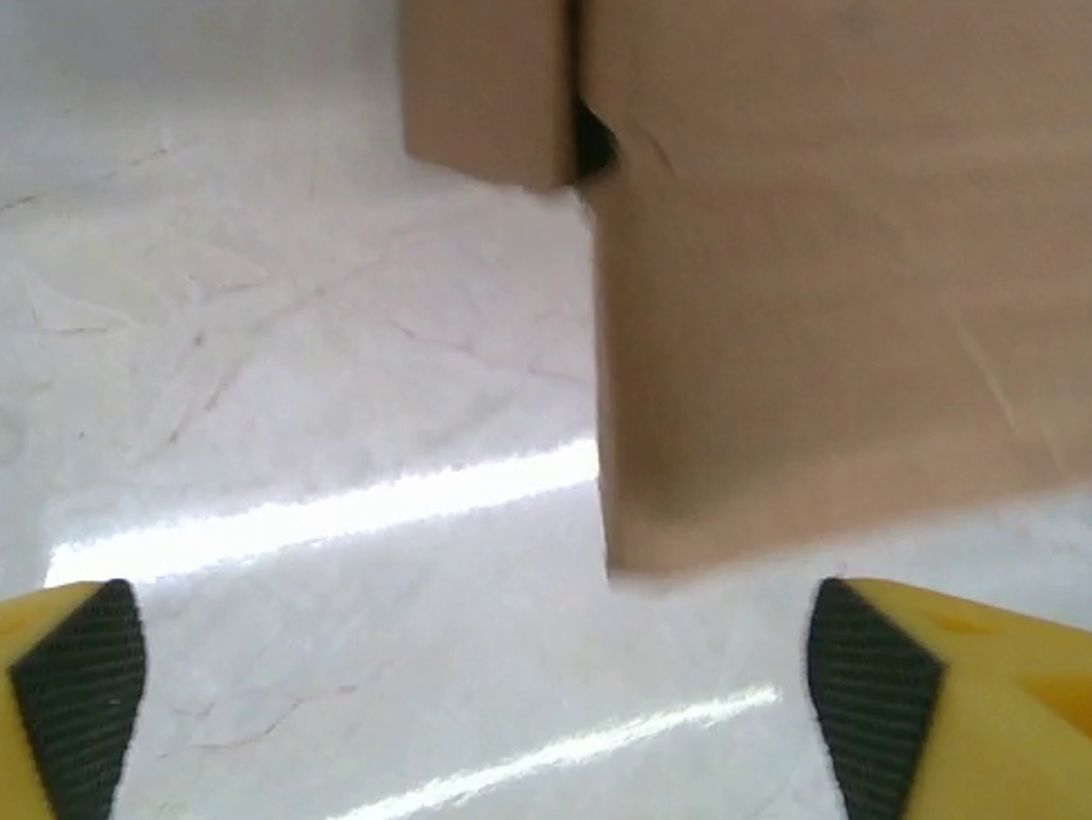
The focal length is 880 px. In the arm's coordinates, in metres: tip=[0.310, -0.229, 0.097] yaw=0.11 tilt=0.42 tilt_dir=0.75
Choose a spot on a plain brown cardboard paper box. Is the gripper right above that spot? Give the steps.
Plain brown cardboard paper box: pixel (887, 30)
Spot straight below the gripper: (333, 408)
Error right in the image ≈ 0.053 m
Error up in the image ≈ 0.063 m
Image right, in the arm's axes = (cos(yaw), sin(yaw)) = (cos(0.11), sin(0.11)) = (0.994, 0.110)
Image up, in the arm's axes = (-sin(yaw), cos(yaw)) = (-0.110, 0.994)
Move = error right × image right + error up × image up = 0.053 × (0.994, 0.110) + 0.063 × (-0.110, 0.994) = (0.046, 0.068) m
Goal = tip + move = (0.310, -0.229) + (0.046, 0.068) = (0.356, -0.161) m
Length of the move = √(0.046² + 0.068²) = 0.082 m
Lined up (within 0.02 m)? 0.082 ≥ 0.02, so no
